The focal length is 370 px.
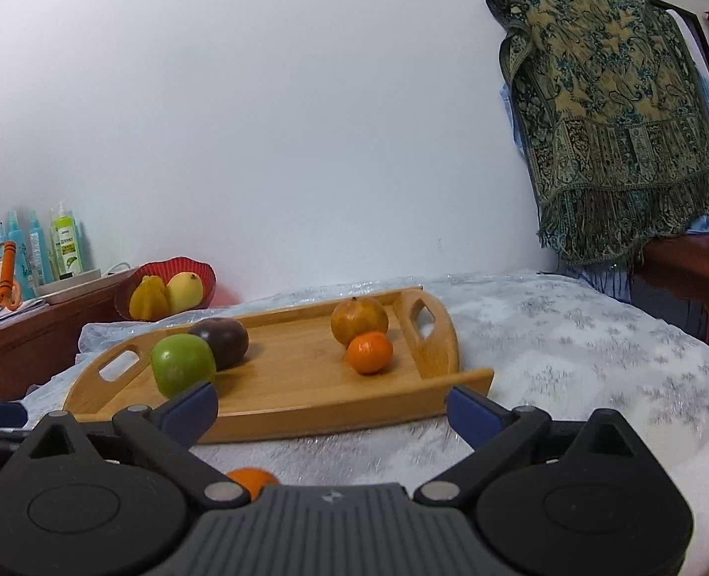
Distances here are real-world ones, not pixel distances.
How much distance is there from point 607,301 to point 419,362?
291 millimetres

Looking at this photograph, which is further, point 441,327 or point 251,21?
point 251,21

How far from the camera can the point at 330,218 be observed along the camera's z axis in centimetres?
76.8

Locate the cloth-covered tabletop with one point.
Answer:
(587, 337)

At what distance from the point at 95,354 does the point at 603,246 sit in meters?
0.911

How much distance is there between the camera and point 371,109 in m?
0.711

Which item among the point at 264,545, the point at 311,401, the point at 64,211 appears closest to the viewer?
the point at 264,545

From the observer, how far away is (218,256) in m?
0.801

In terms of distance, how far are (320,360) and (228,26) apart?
81.4 cm

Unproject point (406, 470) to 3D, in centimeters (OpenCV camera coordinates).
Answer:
(3.0, 10.3, 19.0)

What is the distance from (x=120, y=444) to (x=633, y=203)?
81.6 cm

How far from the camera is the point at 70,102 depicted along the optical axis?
0.727 m

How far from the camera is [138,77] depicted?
71.2cm

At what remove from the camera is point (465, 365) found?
29.5 cm

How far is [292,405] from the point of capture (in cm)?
22.5

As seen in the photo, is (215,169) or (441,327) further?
(215,169)

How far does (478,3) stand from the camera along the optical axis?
24.84 inches

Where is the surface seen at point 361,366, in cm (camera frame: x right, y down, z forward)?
(0.6, 6.1, 28.3)
